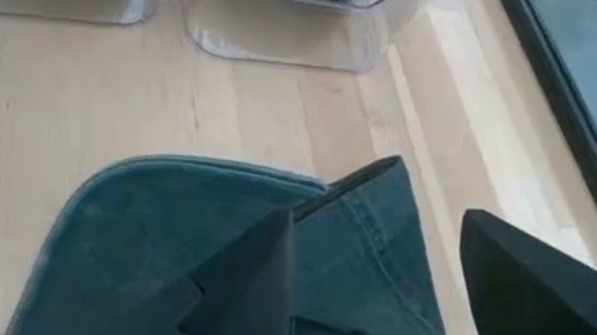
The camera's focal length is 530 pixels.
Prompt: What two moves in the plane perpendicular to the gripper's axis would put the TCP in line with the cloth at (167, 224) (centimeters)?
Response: The in-plane displacement from the gripper axis to the cloth at (167, 224) amounts to 8.7 cm to the left and 6.3 cm down.

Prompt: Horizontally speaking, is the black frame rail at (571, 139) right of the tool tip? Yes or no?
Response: Yes.

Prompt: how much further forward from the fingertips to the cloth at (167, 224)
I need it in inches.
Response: Approximately 5.0 in.

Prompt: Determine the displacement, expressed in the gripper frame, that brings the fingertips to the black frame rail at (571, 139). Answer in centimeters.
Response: It's 19.9 cm to the right, 8.9 cm down and 33.0 cm forward.

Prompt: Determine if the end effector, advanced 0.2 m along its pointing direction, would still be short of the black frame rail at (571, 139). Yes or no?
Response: Yes.

